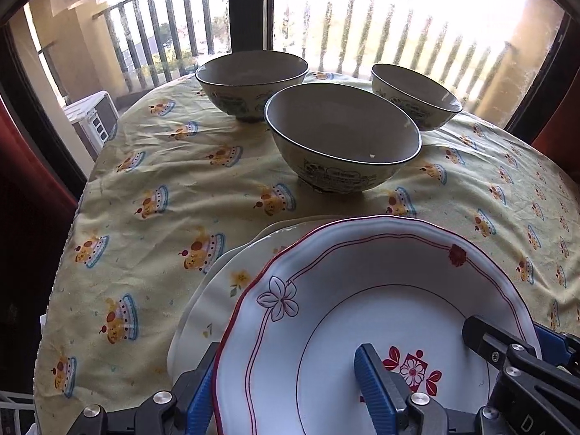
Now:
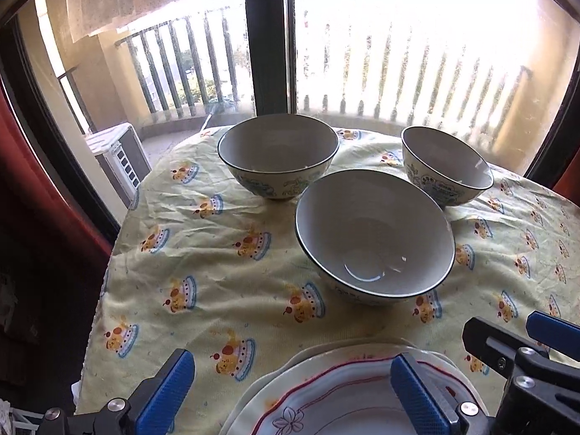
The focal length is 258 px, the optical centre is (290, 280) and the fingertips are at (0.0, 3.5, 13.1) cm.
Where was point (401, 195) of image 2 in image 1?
[368, 105]
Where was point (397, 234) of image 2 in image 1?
[365, 137]
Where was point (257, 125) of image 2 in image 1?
[232, 58]
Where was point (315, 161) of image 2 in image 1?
[286, 78]
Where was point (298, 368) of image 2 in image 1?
[271, 238]
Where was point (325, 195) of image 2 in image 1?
[295, 100]
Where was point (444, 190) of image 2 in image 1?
[412, 110]
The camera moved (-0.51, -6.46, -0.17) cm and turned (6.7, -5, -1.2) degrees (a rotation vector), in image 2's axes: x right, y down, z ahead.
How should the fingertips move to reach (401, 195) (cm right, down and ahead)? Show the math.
Match in image 1: (368, 105)
Lens distortion: too large to triangulate
Depth ≈ 20.6 cm
Right of the camera ≈ 9.8 cm
Down from the camera ≈ -7.5 cm
From the fingertips = (right, down, depth) - fingertips = (9.8, -7.5, 20.6) - (0.0, 3.5, 13.1) = (9.8, -11.0, 7.5) cm
Is that point where the fingertips would close? no
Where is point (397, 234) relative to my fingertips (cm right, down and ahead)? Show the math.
Match in image 1: (365, 137)
Lens distortion: too large to triangulate
Depth ≈ 21.3 cm
Right of the camera ≈ 9.4 cm
Down from the camera ≈ -4.1 cm
From the fingertips = (right, down, depth) - fingertips = (9.4, -4.1, 21.3) - (0.0, 3.5, 13.1) = (9.4, -7.6, 8.2) cm
Is that point where the fingertips would close? no
